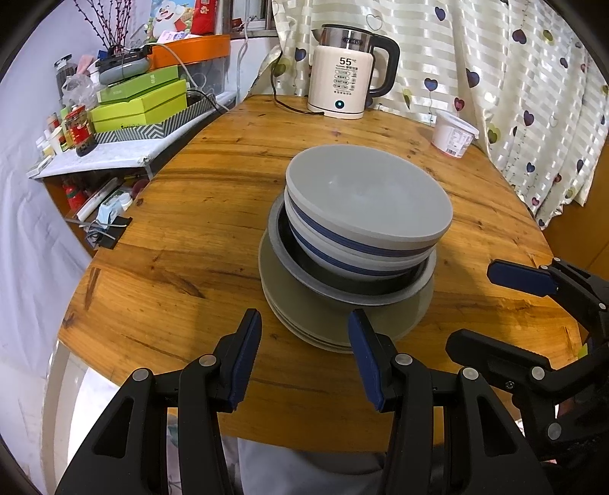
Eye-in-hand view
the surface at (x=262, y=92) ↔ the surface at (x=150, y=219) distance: 22.8 inches
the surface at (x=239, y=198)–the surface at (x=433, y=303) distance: 9.6 inches
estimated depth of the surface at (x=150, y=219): 9.5 inches
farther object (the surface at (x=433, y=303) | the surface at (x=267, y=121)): the surface at (x=267, y=121)
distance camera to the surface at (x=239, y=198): 10.6 inches
